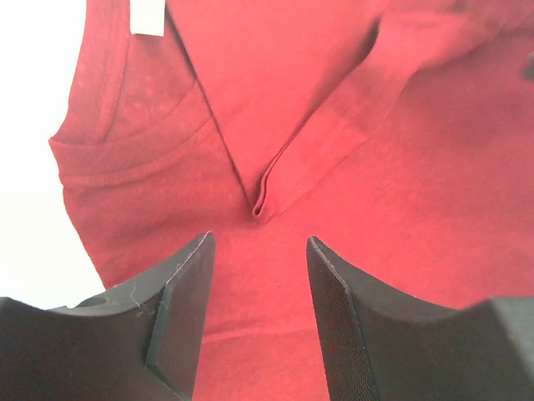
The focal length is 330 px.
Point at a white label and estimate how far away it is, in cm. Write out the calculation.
Location: (147, 12)
Edge pixels: (130, 18), (164, 18)
Size in the image = 164 - 130 = 34 px
Actual size ≈ 1.9 cm
Distance from the camera = focal length · actual size / size in the image = 330 · 1.9 / 34 = 18.4 cm
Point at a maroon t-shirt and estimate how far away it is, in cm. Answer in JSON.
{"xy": [365, 125], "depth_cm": 22.0}
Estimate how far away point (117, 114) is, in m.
0.19
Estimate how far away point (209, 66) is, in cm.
19.5
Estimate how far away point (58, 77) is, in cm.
18.2
